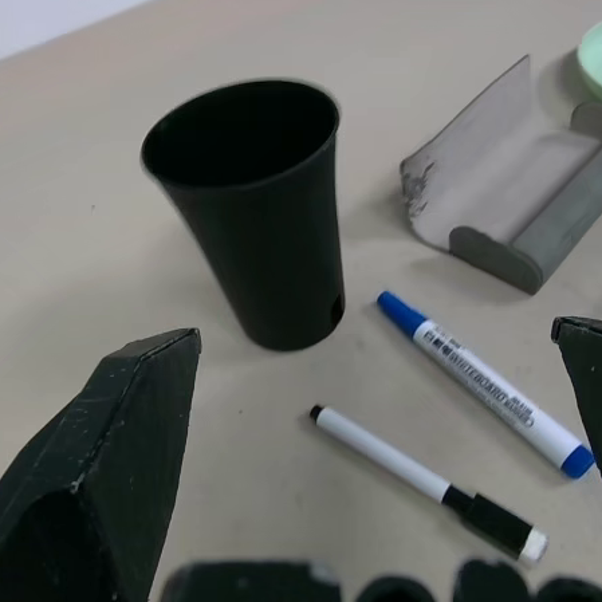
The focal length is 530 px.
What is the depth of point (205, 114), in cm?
22.5
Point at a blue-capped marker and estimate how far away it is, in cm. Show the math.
Location: (546, 435)
Edges: (381, 293), (587, 469)
Apparent size = √((587 - 381)² + (469 - 293)²) = 271 px
Actual size ≈ 11.7 cm
Distance = focal length × actual size / apparent size = 530 × 11.7 / 271 = 22.9 cm
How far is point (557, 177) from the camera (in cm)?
30.9
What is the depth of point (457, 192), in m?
0.311
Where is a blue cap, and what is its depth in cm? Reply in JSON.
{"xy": [409, 319], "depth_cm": 25.4}
